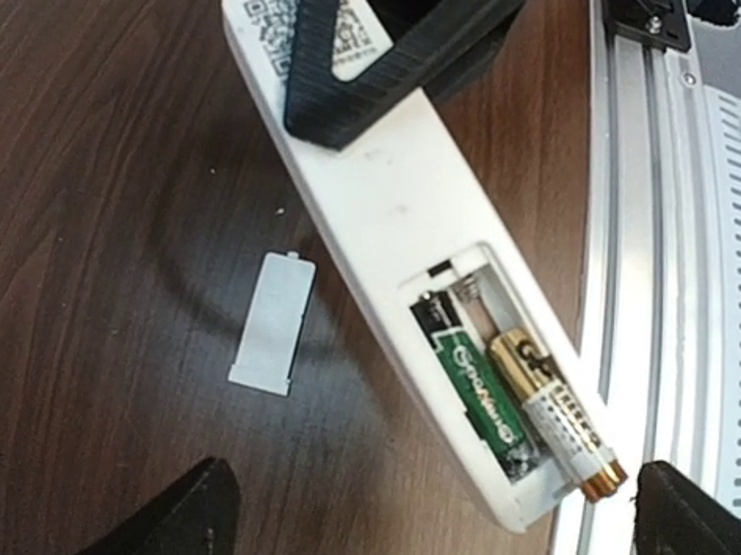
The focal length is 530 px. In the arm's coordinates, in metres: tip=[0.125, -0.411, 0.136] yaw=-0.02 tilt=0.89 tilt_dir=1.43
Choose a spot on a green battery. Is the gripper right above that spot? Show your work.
Green battery: at (495, 417)
Where the gripper would land: (388, 476)
Gap right in the image: about 0.014 m
Gap up in the image: about 0.016 m
Image right, in the arm's axes = (cos(yaw), sin(yaw)) = (cos(-0.02), sin(-0.02)) = (1.000, -0.020)
Image up, in the arm's axes = (-sin(yaw), cos(yaw)) = (0.020, 1.000)
Move = gap right * image right + gap up * image up = 0.014 * (1.000, -0.020) + 0.016 * (0.020, 1.000) = (0.014, 0.016) m
Target = tip + move = (0.125, -0.411) + (0.014, 0.016) = (0.139, -0.395) m
Distance to move = sqrt(0.014^2 + 0.016^2) = 0.021 m
Lined up (within 0.02 m)? 0.021 >= 0.02, so no
